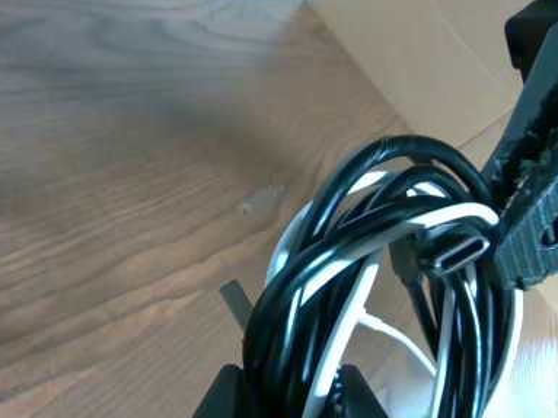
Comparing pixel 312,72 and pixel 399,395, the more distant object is pixel 312,72.
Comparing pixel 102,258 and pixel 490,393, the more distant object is pixel 102,258.
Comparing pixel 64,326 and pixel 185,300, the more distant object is pixel 185,300.
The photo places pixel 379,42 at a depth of 88.0 centimeters.
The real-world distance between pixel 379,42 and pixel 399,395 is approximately 65.2 centimeters.
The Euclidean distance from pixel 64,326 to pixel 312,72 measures 57.5 centimeters.
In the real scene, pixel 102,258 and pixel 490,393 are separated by 28.2 centimeters, point to point.
